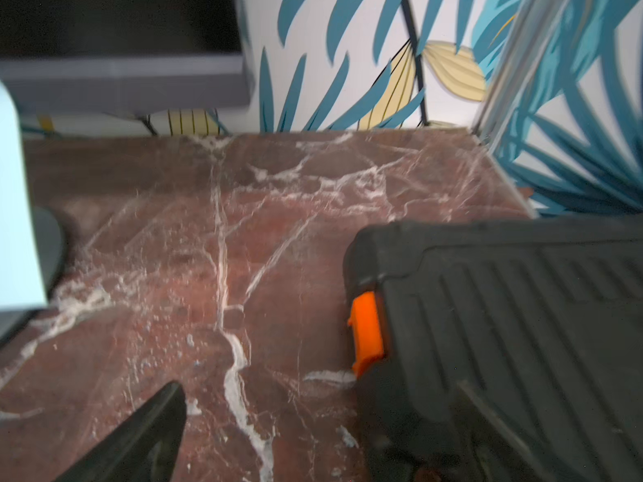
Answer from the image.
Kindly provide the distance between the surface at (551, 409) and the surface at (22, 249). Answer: Roughly 21.9 cm.
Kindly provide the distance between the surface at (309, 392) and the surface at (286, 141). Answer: Roughly 30.9 cm.
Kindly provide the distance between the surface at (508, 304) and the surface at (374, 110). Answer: Roughly 36.1 cm.
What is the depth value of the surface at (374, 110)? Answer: Roughly 43.5 cm.
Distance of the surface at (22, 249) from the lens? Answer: Roughly 9.5 cm.
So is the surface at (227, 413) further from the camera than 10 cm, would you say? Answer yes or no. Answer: Yes.
